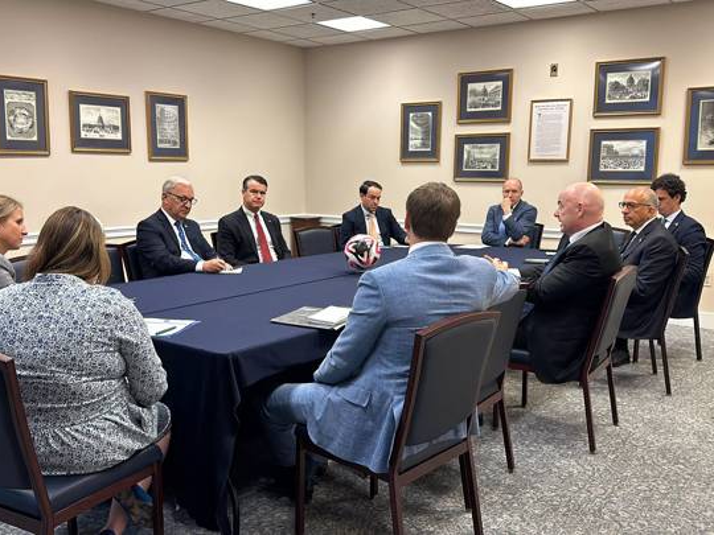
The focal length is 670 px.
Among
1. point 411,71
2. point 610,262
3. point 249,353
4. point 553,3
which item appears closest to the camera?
point 249,353

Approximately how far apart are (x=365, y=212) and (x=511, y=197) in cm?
133

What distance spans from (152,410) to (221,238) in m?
2.81

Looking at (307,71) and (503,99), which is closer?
(503,99)

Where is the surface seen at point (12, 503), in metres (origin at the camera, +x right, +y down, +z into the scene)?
(-0.91, 0.62, 1.74)

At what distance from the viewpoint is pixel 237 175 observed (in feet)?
23.0

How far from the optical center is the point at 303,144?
7.88 m

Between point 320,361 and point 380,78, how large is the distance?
517cm

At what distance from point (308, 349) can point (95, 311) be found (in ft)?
2.80

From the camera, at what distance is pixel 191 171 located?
650cm

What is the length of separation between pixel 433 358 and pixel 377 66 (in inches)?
230

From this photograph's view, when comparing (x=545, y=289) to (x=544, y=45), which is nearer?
(x=545, y=289)

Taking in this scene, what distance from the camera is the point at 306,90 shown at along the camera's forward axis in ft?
25.6

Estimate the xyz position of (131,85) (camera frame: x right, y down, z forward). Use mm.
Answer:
(-2004, -1621, 5903)

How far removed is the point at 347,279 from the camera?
11.8 ft

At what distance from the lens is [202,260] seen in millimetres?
4274

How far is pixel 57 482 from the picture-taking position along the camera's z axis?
1760 millimetres

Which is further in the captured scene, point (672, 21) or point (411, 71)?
point (411, 71)

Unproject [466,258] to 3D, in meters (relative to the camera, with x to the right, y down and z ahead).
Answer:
(0.34, -0.03, 2.12)

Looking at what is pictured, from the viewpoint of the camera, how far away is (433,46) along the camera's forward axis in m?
6.80

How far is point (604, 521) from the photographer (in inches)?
98.6

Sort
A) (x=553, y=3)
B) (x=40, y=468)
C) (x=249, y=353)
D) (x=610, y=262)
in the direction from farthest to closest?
(x=553, y=3) → (x=610, y=262) → (x=249, y=353) → (x=40, y=468)

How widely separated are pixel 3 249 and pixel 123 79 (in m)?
3.65
